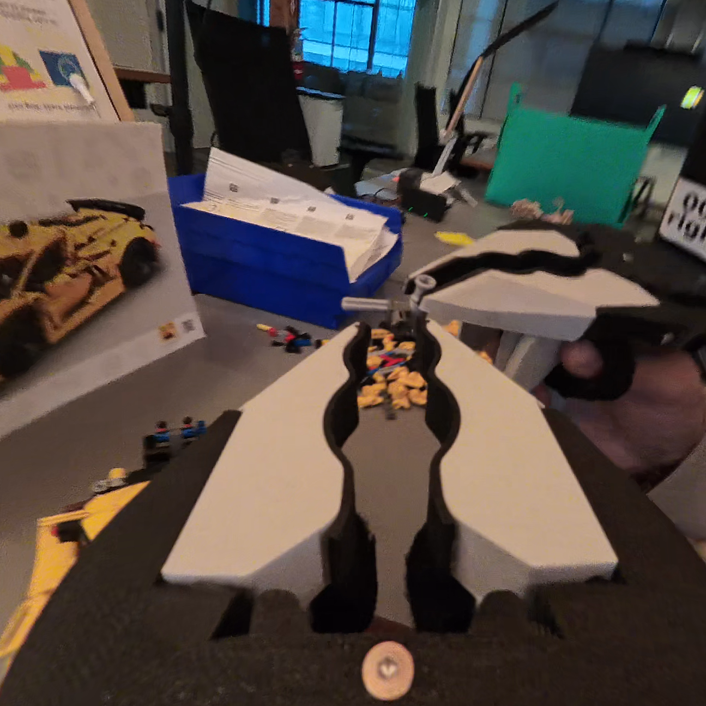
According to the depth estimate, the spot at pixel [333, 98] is 5.052 metres from the camera.
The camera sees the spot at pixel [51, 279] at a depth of 0.333 metres.
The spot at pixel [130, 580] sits 0.065 metres from the camera.
